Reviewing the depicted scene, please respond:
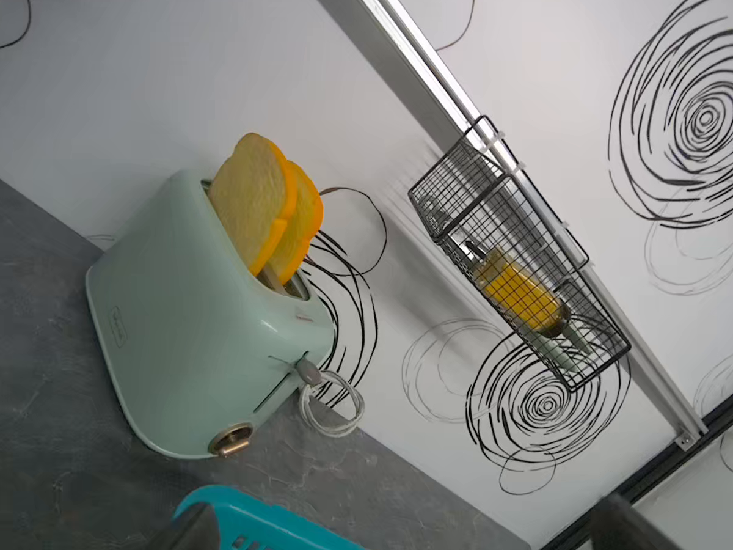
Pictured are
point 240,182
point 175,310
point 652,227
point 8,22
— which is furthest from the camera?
point 652,227

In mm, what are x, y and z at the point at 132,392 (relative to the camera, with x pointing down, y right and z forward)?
(93, -195, 365)

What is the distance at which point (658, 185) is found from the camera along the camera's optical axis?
0.580 metres

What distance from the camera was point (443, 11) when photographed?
1.516ft

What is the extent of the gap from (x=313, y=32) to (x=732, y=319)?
0.862 meters

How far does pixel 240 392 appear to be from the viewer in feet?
1.208

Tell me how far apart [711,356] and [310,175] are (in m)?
0.823

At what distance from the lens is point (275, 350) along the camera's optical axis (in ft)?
1.168

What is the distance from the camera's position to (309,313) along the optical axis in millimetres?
371

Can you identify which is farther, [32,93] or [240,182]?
[32,93]

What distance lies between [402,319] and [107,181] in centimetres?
41.6

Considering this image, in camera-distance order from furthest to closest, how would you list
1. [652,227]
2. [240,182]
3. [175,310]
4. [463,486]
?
[463,486], [652,227], [240,182], [175,310]

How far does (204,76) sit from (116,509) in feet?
1.312

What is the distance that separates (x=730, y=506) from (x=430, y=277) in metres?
0.691

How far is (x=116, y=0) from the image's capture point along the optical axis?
0.441 meters

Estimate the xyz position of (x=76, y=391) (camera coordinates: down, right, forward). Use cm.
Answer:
(8.7, -22.8, 34.6)

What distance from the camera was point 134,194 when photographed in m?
0.508

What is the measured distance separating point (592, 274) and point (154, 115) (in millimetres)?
605

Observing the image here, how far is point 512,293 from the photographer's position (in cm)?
43.0

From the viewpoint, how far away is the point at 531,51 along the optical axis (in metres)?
0.489

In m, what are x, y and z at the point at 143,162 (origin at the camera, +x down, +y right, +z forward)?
(-0.121, -0.253, 0.495)

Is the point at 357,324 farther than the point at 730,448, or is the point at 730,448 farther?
the point at 730,448

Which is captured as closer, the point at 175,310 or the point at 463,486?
the point at 175,310
